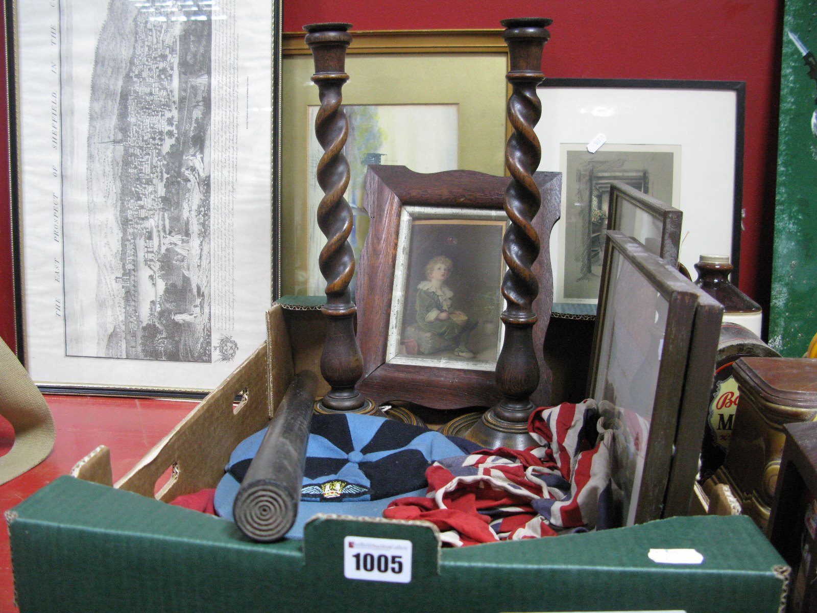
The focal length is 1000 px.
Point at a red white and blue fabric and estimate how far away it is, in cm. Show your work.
Pixel: (523, 483)
Endpoints: (383, 515), (641, 419)
Apparent size = √((641 − 383)² + (515 − 419)²) = 275 px
True size ≈ 22.0 cm
Depth = focal length × true size / apparent size = 1000 × 22.0 / 275 = 80.0 cm
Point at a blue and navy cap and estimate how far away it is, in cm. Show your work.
Pixel: (357, 457)
Endpoints: (227, 465), (465, 450)
Apparent size = √((465 − 227)² + (465 − 450)²) = 238 px
True size ≈ 21.3 cm
Depth = focal length × true size / apparent size = 1000 × 21.3 / 238 = 89.5 cm
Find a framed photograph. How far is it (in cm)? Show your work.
Pixel: (652, 378)
Endpoints: (642, 245), (657, 517)
Apparent size = √((657 − 642)² + (517 − 245)²) = 272 px
True size ≈ 18.1 cm
Depth = focal length × true size / apparent size = 1000 × 18.1 / 272 = 66.5 cm
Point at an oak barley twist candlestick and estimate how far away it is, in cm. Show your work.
Pixel: (520, 243)
Endpoints: (510, 446), (529, 18)
Apparent size = √((529 − 510)² + (446 − 18)²) = 428 px
True size ≈ 39.5 cm
Depth = focal length × true size / apparent size = 1000 × 39.5 / 428 = 92.3 cm
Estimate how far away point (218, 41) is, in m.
1.19
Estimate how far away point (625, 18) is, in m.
1.15
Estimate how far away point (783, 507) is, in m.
0.67
